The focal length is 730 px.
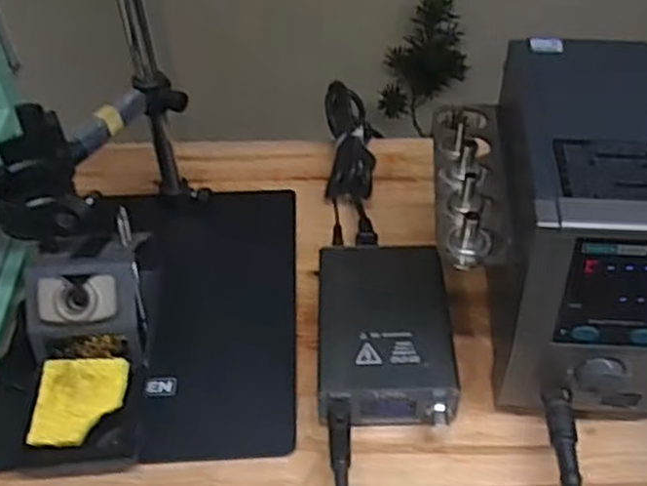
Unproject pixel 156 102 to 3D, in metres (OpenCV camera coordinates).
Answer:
(-0.119, -0.100, 0.524)

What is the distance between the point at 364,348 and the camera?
17.97 inches

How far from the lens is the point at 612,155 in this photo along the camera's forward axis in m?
0.390

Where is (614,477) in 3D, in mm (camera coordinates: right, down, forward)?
(180, 145, 441)

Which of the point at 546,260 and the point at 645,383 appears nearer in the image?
the point at 546,260

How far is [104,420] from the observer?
1.471 feet

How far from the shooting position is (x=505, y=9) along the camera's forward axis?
163.0 centimetres

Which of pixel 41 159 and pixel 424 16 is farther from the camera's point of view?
pixel 424 16

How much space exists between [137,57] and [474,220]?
0.262 m

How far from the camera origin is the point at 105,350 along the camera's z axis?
0.465 meters

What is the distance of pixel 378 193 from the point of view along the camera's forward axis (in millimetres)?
608

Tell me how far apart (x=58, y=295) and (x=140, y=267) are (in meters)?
0.067

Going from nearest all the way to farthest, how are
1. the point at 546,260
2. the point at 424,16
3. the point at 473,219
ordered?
1. the point at 546,260
2. the point at 473,219
3. the point at 424,16

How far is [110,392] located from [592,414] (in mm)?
308

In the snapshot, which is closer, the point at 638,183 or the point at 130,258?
the point at 638,183

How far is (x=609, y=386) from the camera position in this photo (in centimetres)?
42.1

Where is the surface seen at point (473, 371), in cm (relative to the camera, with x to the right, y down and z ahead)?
(10.2, 8.8, 49.2)

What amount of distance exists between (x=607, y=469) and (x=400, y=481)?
0.429 ft

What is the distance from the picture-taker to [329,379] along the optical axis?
44.6 centimetres

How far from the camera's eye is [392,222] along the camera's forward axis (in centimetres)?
58.7

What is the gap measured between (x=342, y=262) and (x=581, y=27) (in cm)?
133.4

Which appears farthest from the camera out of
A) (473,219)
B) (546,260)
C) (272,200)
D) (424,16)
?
(424,16)

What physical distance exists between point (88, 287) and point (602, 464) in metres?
0.338
